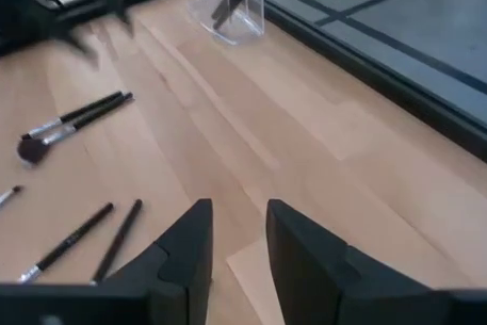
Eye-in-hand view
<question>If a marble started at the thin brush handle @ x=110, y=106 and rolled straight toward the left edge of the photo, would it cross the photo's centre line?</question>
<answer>no</answer>
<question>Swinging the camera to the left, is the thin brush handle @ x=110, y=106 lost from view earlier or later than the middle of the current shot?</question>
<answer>later</answer>
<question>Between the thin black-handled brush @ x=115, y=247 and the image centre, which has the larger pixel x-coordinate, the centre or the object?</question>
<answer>the centre</answer>
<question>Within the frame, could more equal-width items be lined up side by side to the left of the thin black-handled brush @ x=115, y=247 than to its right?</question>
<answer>no</answer>
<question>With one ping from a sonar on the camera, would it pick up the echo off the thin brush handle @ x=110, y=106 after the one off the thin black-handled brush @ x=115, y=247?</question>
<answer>yes</answer>
